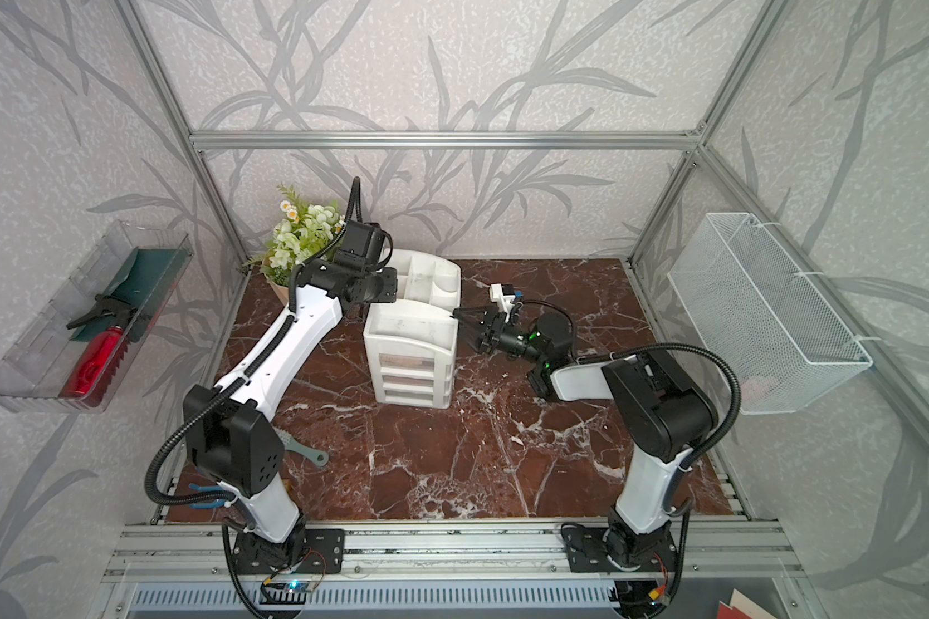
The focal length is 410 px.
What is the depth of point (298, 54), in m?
0.837
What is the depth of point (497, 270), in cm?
121.5
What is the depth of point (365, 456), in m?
0.867
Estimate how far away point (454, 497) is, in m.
0.812
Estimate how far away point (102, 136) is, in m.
0.734
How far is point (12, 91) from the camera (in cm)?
56.9
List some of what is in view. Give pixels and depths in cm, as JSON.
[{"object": "black clamp in tray", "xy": [121, 311], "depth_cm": 66.6}, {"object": "white wire mesh basket", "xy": [788, 334], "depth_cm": 61.8}, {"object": "red brush in tray", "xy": [90, 380], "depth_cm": 56.6}, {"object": "green card in tray", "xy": [148, 274], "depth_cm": 77.7}]
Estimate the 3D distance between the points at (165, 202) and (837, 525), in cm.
139.7
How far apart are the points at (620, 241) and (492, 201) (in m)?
0.422
